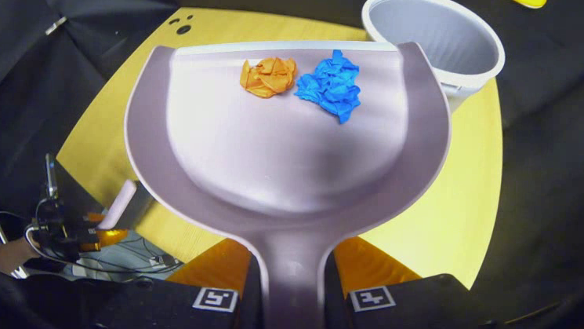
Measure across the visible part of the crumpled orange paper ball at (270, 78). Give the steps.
True size ~ 3.9 cm
Edge pixels: (240, 78), (295, 78)
Apparent size = 295 - 240 = 55 px
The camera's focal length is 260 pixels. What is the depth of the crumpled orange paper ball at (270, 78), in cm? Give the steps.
Depth = focal length * true size / apparent size = 260 * 3.9 / 55 = 18.4 cm
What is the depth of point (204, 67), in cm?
18.5
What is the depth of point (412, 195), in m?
0.119
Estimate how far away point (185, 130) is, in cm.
17.2
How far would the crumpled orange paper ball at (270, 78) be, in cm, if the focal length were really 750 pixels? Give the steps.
Depth = focal length * true size / apparent size = 750 * 3.9 / 55 = 53.2 cm
